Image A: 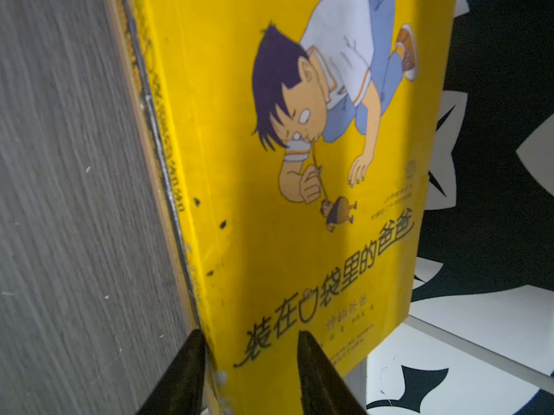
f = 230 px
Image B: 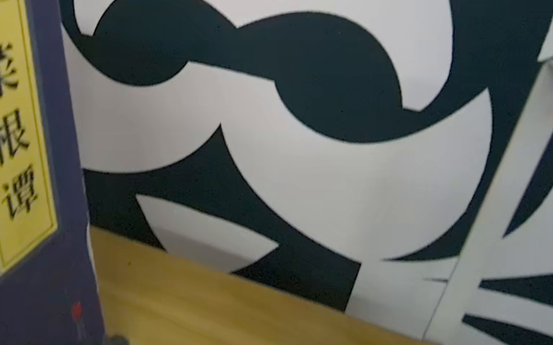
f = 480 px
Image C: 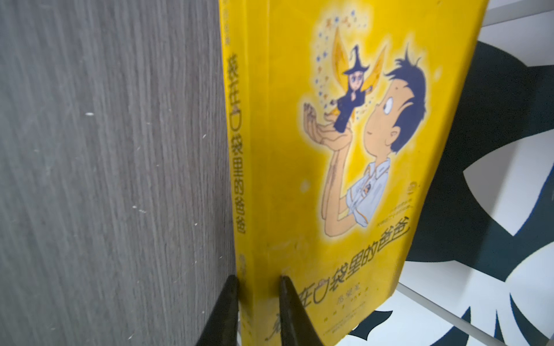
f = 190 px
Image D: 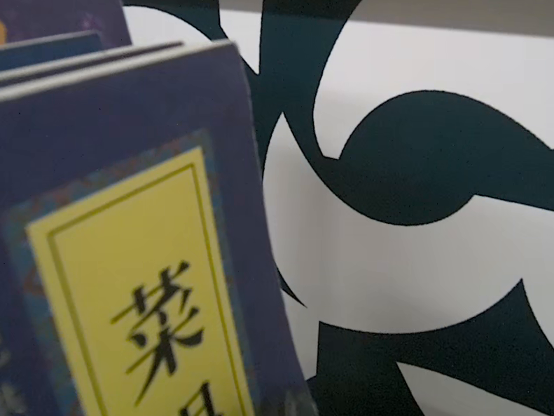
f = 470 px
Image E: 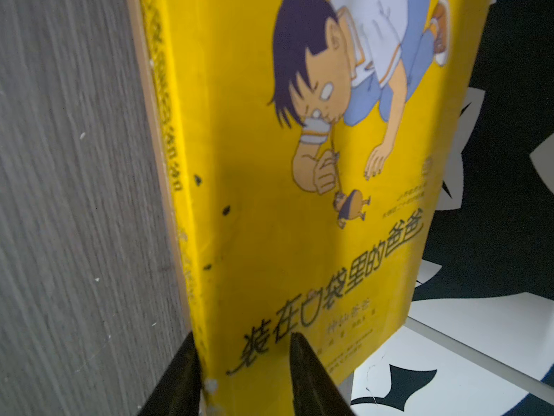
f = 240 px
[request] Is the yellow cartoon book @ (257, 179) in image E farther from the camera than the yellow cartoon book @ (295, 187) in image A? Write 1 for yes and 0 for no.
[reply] 0
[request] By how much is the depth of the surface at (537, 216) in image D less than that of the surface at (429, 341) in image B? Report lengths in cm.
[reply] 7.4
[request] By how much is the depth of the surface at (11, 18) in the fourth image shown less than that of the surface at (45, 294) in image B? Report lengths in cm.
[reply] 9.8
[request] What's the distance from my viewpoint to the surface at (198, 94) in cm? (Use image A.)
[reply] 6.2
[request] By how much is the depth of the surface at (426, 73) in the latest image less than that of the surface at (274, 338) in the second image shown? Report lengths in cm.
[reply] 16.9
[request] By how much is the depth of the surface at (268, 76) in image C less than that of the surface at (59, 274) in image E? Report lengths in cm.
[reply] 3.6
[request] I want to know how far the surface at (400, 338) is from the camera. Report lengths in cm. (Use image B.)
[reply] 30.6
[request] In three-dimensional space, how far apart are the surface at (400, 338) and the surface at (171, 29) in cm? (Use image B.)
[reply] 21.7
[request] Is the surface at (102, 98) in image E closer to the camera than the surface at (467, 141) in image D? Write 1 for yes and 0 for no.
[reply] 1
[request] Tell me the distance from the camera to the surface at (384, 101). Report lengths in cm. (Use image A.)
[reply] 11.3
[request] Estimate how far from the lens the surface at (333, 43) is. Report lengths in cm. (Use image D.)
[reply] 24.8
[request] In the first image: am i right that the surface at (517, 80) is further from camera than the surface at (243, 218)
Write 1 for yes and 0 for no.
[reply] 1
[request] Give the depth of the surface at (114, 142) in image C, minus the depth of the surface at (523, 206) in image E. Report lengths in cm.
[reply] -12.7
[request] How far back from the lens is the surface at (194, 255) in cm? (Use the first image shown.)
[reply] 7.0
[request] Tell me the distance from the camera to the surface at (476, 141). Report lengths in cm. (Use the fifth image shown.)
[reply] 25.3
